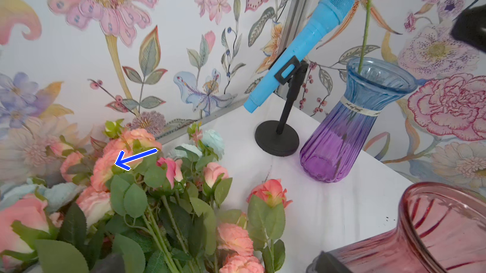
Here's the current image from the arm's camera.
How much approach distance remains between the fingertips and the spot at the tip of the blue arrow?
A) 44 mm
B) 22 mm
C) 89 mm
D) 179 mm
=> D
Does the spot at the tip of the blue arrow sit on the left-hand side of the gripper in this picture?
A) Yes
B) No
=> A
